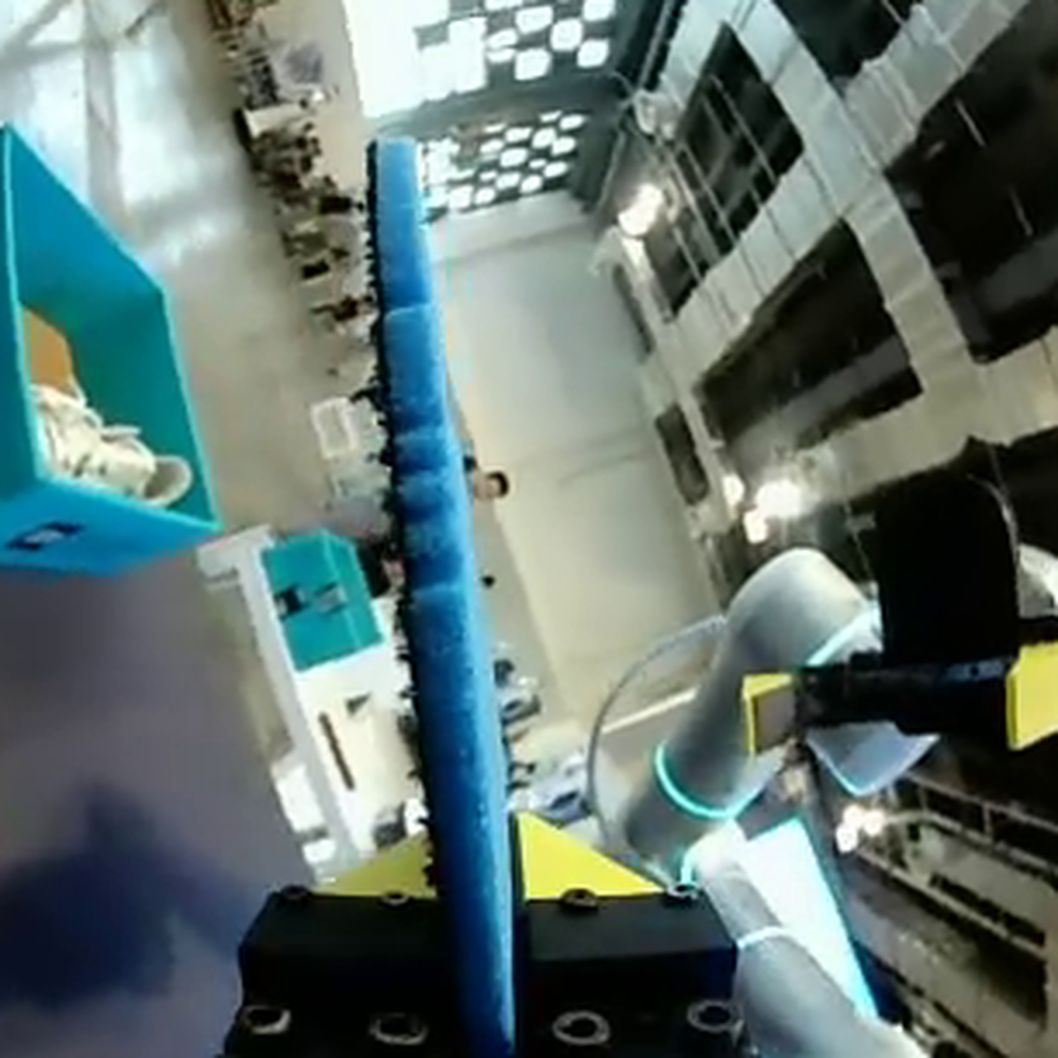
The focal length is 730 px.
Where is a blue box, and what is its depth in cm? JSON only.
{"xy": [312, 565], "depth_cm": 159.3}
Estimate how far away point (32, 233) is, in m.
0.534
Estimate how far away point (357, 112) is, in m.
7.484
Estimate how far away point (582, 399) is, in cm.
859.8
